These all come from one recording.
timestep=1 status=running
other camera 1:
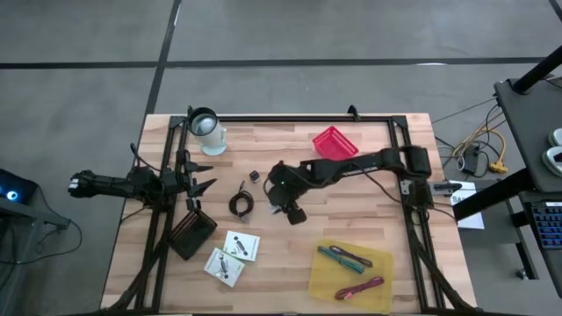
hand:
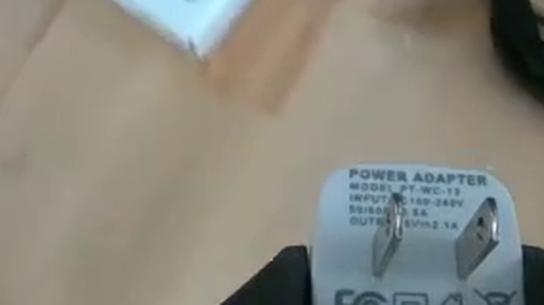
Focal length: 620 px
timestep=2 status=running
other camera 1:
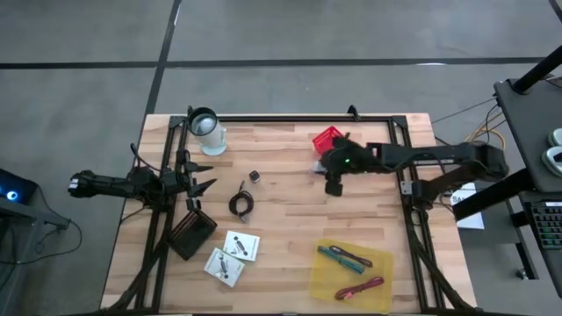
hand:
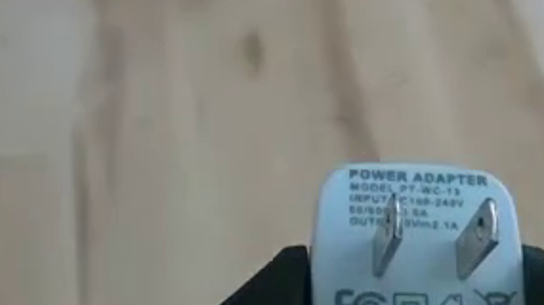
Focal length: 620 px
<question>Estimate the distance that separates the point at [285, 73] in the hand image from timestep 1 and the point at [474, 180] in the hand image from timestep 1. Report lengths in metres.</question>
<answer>0.124</answer>
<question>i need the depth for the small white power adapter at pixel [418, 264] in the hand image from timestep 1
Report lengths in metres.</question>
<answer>0.091</answer>
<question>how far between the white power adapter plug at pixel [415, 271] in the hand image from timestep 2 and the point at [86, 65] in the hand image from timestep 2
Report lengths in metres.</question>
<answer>0.243</answer>
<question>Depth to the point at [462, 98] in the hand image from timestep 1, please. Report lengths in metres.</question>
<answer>0.202</answer>
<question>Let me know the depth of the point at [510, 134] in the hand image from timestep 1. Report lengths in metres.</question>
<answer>0.196</answer>
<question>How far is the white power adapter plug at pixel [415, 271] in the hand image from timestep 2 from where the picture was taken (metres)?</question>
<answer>0.090</answer>
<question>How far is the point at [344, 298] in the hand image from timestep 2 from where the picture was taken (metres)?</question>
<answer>0.090</answer>
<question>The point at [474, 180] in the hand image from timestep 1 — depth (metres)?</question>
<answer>0.095</answer>
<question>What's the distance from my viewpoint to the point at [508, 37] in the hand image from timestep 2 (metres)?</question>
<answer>0.322</answer>
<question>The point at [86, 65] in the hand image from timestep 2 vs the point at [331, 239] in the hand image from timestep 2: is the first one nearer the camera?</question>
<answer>No.</answer>
